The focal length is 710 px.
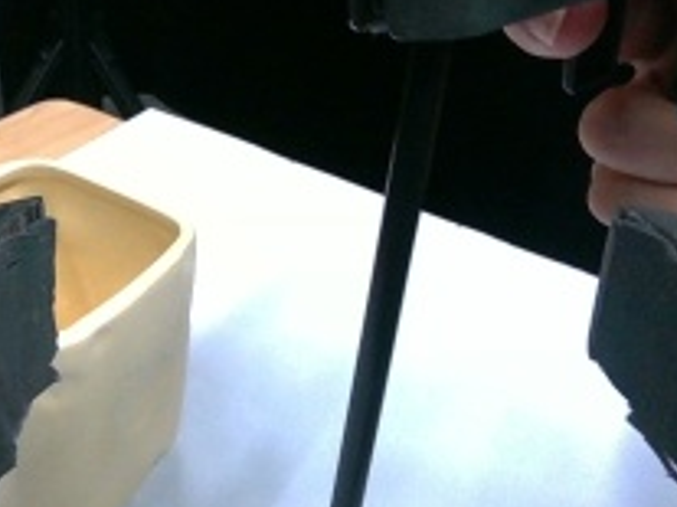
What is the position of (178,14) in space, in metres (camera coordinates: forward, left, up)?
(1.184, 0.277, 0.412)

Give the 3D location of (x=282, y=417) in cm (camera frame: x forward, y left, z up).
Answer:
(32.4, 2.6, -7.4)

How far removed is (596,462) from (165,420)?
0.199 m

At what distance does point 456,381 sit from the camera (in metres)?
0.366

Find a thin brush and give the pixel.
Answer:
[384, 318]

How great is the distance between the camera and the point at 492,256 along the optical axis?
0.458 meters

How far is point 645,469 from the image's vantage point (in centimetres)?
34.3

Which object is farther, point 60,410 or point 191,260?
point 191,260

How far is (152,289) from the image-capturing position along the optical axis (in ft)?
0.701

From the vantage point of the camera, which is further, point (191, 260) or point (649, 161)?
point (191, 260)

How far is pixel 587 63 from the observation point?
0.504ft

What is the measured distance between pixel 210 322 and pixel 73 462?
152 mm

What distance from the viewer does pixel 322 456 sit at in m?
0.312

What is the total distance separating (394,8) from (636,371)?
56 millimetres

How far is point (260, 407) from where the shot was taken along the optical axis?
0.325 meters

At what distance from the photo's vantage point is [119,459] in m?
0.239

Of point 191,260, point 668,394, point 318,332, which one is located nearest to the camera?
point 668,394

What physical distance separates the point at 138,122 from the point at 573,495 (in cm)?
37.4
